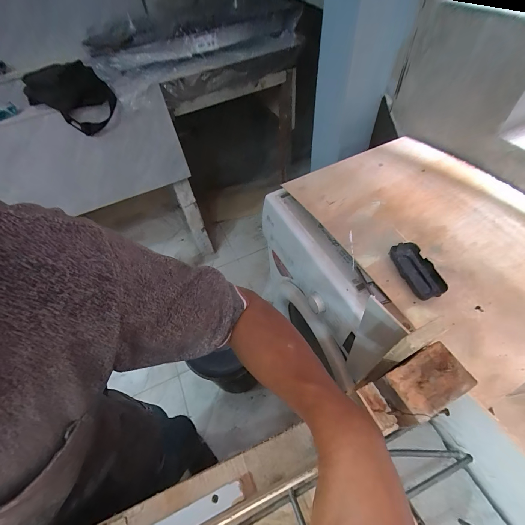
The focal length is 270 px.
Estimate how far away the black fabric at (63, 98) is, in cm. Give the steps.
Endpoints: (24, 74), (109, 121)
Real size ~ 31.0 cm
Size in the image = sqrt((109 - 24)**2 + (121 - 74)**2) = 97 px
Distance from the camera = focal length * real size / size in the image = 270 * 31.0 / 97 = 86.3 cm
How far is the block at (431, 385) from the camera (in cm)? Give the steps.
Endpoints: (390, 408), (459, 362)
Real size ~ 7.3 cm
Size in the image = sqrt((459 - 390)**2 + (408 - 362)**2) = 83 px
Distance from the camera = focal length * real size / size in the image = 270 * 7.3 / 83 = 23.7 cm
